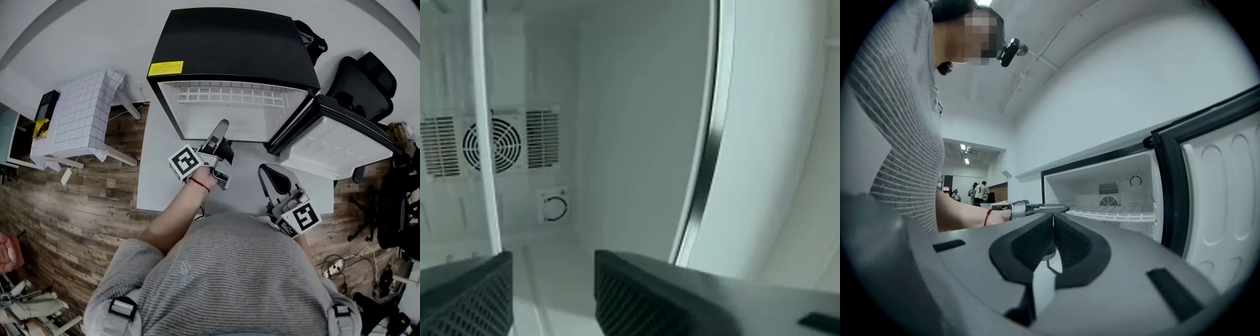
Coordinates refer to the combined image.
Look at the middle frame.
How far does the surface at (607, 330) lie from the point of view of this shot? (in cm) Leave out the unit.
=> 9.7
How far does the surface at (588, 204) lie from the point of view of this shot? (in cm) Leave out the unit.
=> 36.2
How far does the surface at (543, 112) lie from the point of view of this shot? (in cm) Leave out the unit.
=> 31.6
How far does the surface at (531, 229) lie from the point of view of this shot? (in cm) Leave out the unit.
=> 37.9
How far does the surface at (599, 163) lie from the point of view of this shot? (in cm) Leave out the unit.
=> 31.6
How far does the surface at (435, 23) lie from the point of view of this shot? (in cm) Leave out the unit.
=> 19.2
